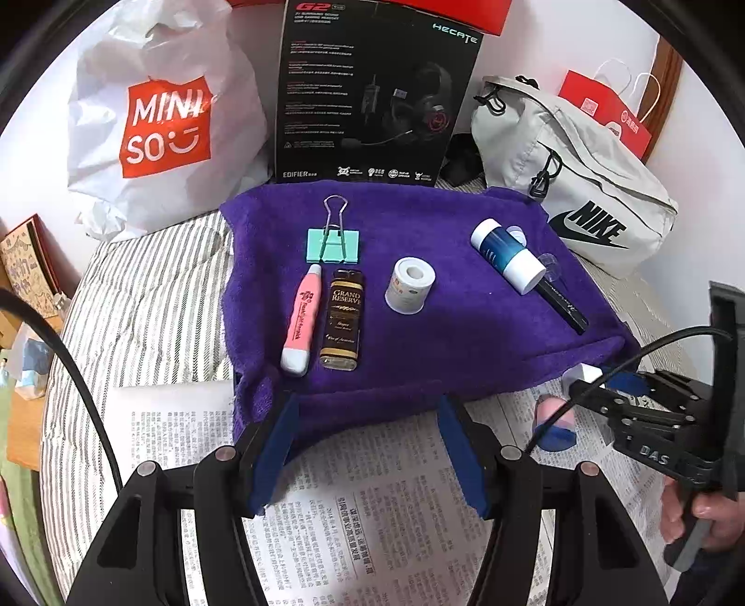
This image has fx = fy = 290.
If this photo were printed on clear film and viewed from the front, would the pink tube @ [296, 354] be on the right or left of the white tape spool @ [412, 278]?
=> left
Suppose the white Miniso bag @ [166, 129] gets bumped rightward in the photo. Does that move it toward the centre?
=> yes
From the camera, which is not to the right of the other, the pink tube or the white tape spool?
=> the pink tube
